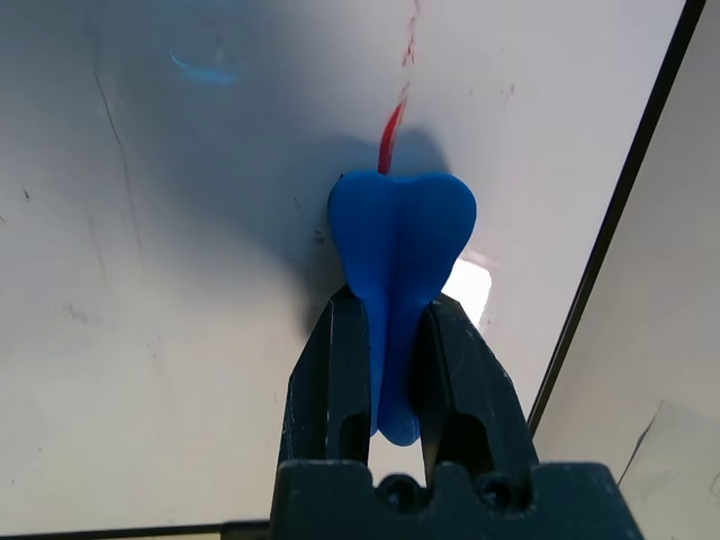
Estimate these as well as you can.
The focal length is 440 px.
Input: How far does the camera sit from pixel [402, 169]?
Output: Around 120 mm.
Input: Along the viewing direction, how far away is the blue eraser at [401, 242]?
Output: Around 106 mm.
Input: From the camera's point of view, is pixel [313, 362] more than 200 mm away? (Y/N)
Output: N.
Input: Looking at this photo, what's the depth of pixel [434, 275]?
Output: Around 106 mm.
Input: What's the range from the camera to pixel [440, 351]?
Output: Around 92 mm.
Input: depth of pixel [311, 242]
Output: Around 123 mm.
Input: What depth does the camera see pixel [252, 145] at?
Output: Around 105 mm.
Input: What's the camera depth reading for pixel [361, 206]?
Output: Around 104 mm.
